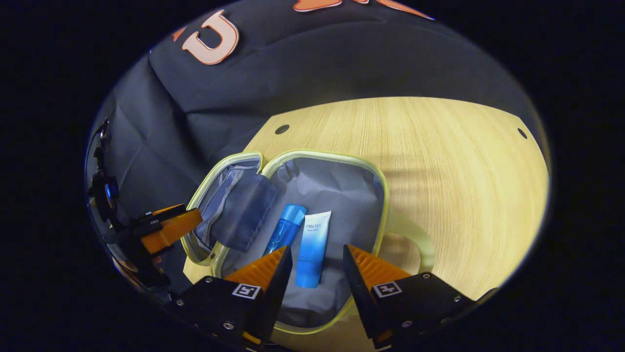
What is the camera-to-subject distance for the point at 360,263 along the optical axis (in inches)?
4.05

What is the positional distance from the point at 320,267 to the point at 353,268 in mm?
93

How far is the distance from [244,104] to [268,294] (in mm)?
612

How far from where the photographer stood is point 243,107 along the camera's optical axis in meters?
0.49

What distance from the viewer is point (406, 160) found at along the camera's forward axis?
247 millimetres

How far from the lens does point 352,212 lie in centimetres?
21.7

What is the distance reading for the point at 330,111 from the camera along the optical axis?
425mm

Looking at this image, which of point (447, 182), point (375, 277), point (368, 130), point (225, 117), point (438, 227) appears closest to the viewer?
point (375, 277)

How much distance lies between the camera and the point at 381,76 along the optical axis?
0.958 feet

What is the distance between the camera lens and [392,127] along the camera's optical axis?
0.30 m

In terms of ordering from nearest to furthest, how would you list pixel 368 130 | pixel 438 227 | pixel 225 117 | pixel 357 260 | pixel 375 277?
1. pixel 375 277
2. pixel 357 260
3. pixel 438 227
4. pixel 368 130
5. pixel 225 117

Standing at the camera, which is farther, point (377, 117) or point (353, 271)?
point (377, 117)

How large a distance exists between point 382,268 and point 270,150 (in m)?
0.40

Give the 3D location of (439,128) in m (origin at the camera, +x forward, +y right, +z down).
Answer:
(0.251, 0.283, -0.135)

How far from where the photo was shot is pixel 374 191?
0.682 feet

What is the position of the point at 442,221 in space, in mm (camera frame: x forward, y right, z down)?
(165, 187, 67)

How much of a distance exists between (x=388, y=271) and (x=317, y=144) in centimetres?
32.2

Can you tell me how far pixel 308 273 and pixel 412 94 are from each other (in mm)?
518

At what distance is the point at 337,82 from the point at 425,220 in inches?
16.60

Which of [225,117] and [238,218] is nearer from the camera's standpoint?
[238,218]

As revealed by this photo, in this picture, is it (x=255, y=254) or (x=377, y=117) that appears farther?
(x=377, y=117)

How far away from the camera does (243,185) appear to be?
327mm

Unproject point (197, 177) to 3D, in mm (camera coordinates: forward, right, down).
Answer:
(616, -572, -20)
